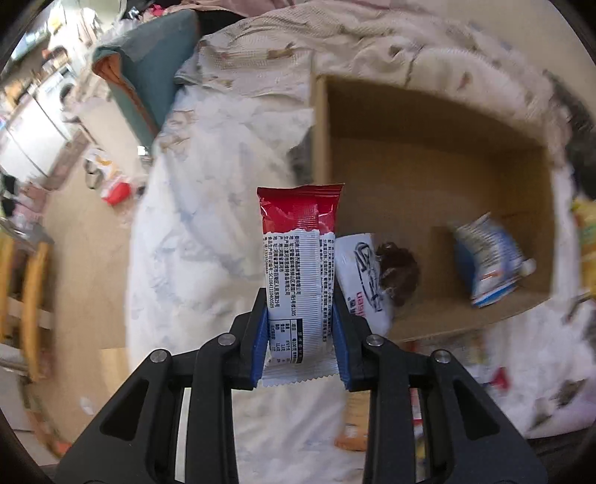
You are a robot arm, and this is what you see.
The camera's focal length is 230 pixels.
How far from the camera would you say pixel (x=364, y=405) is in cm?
16.5 centimetres.
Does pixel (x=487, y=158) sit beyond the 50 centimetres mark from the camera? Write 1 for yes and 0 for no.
0
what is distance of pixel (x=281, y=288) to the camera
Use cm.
10.0 centimetres.
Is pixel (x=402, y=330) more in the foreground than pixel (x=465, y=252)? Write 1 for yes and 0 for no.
1
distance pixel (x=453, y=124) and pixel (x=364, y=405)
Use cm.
28.0 centimetres.
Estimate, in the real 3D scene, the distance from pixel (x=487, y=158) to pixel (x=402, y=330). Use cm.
26.1 centimetres.
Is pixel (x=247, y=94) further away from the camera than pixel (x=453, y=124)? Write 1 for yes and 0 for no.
1
